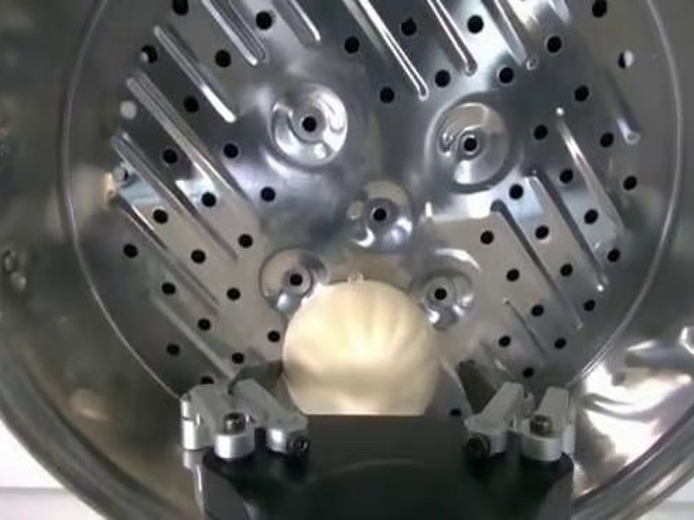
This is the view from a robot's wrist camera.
What distance is the steamer located at (359, 184) from the camera at? Tell me briefly.

I'd say 21.3 cm.

What distance is pixel (482, 75) from the camera at? Tell me briefly.

I'd say 20.1 cm.

What distance is pixel (681, 482) from the camera at? Tell me briefly.

I'd say 18.4 cm.

What distance is pixel (505, 31) from the camera at? Tell me briefly.

I'd say 19.5 cm.

What distance is pixel (205, 377) from the camera at? Tell me briefly.

I'd say 24.5 cm.

What distance is pixel (646, 106) from the camera at? Tell me briefly.

I'd say 20.6 cm.

